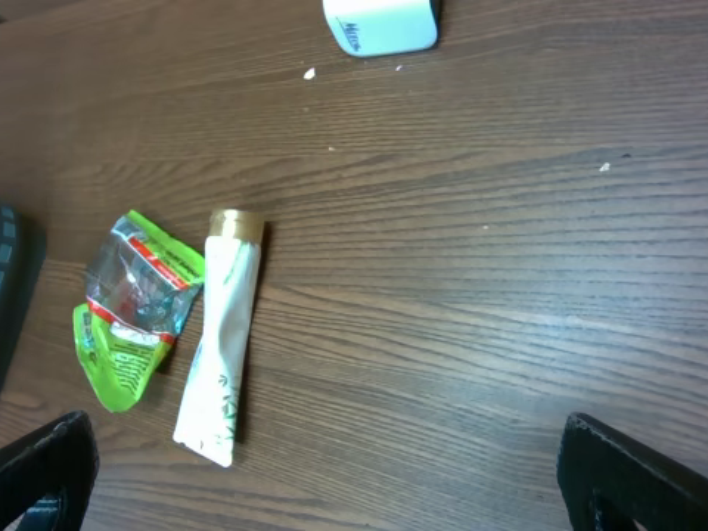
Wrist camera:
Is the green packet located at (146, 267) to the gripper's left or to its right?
Left
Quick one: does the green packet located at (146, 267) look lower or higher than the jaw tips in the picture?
Higher
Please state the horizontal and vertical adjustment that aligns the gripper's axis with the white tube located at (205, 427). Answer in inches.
Left 4.0 inches and down 8.7 inches
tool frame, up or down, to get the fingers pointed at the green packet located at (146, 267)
Down
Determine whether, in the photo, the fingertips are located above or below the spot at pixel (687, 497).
Above
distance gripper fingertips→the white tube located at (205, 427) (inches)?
Approximately 13.3 inches
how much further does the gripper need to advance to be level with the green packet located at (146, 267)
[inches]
Approximately 13.6 inches
